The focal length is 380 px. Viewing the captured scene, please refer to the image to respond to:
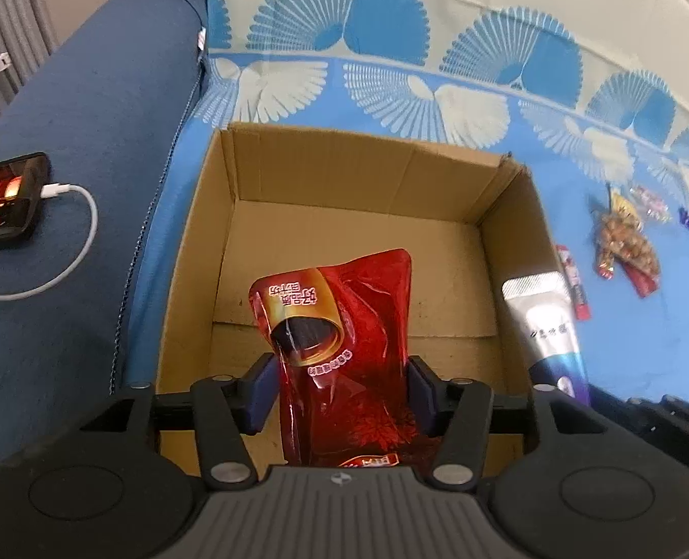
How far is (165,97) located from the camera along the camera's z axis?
356 millimetres

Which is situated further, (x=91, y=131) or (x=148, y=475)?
(x=91, y=131)

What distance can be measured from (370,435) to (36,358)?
0.717 feet

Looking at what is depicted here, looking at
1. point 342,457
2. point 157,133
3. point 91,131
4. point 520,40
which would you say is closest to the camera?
point 342,457

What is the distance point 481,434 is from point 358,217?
0.324 metres

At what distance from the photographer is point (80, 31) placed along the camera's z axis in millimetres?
307

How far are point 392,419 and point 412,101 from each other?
0.498 metres

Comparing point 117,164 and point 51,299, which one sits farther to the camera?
point 117,164

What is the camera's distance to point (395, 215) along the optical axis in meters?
0.389

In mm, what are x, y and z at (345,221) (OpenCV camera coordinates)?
(1, -59, 377)

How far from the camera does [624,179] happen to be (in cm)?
51.8

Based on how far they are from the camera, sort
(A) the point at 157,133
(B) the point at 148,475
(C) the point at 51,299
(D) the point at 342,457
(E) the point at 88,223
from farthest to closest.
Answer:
(A) the point at 157,133
(E) the point at 88,223
(C) the point at 51,299
(D) the point at 342,457
(B) the point at 148,475

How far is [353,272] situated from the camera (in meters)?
0.160

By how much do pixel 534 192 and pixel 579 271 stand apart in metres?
0.194

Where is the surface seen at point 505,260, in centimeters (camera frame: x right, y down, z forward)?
(15.7, -1.8, 34.4)

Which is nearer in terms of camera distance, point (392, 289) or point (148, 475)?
point (148, 475)

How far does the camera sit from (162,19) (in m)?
0.351

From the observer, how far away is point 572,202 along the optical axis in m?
0.473

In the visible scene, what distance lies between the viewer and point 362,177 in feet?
1.119

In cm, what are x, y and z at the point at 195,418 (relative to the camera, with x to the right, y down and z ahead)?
(-3.4, 3.2, 7.8)

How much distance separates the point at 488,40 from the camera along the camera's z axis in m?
0.473

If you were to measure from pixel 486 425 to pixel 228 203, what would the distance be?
0.316 meters

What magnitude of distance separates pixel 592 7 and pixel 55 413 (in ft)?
2.732
